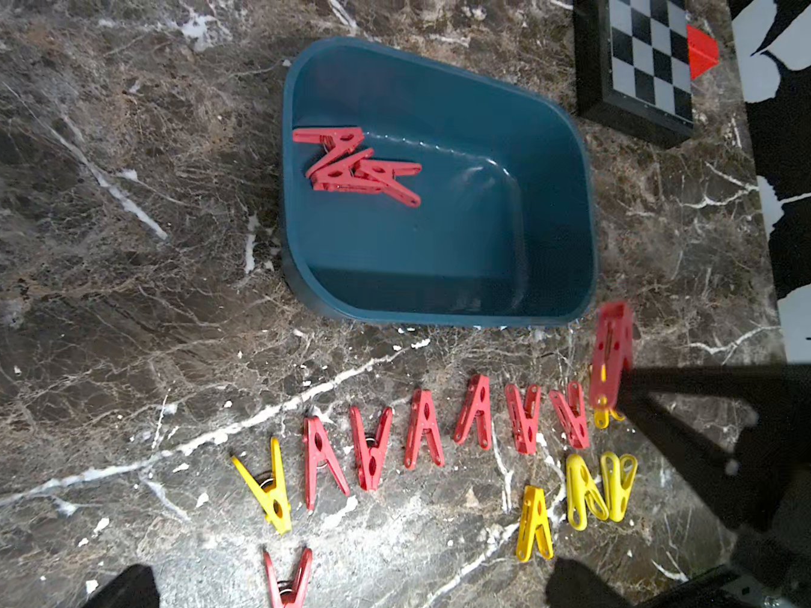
Which way would a fan aimed from the red clothespin near 287,594 at the red peg near 424,424 push the air, left or right as seen by the camera?
right
With the picture turned half a revolution, where would the yellow clothespin near 271,497 lie relative to the gripper, left or right?
right
Would a block dropped immediately to the image-right of the red peg near 424,424 crowd the space between the red peg near 424,424 and the red clothespin near 287,594?
no
If a gradient fades the image to black at its bottom edge, which of the yellow clothespin near 271,497 or the red clothespin near 287,594 would be dimmed more?
the red clothespin
